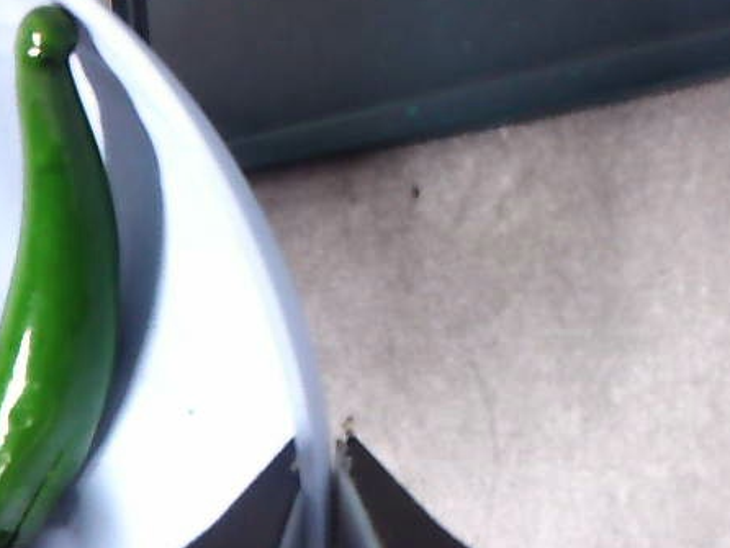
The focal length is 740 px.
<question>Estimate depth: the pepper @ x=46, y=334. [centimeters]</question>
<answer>14.5 centimeters from the camera.</answer>
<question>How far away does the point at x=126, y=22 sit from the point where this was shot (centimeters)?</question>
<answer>Its depth is about 29.6 centimeters.</answer>
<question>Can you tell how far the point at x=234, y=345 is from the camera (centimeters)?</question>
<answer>Depth: 14.6 centimeters.</answer>
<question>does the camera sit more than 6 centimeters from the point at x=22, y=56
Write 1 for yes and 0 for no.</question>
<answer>1</answer>
